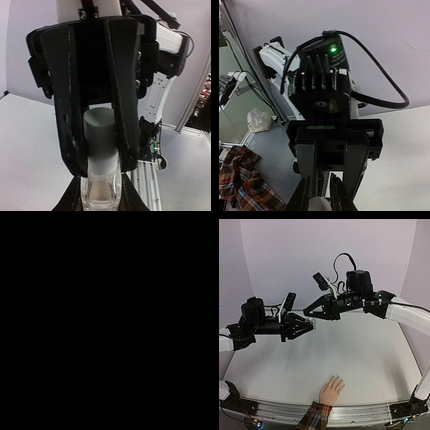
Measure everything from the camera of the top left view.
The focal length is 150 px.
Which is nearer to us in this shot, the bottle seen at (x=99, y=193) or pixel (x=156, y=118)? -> The bottle seen at (x=99, y=193).
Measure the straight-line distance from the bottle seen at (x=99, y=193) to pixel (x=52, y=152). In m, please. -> 0.490 m.
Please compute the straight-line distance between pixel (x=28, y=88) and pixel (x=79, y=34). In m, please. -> 0.806 m.
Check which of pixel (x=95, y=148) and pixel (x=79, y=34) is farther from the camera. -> Pixel (x=79, y=34).
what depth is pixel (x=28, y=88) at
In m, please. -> 0.773 m.
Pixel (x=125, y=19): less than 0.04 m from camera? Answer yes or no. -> No.
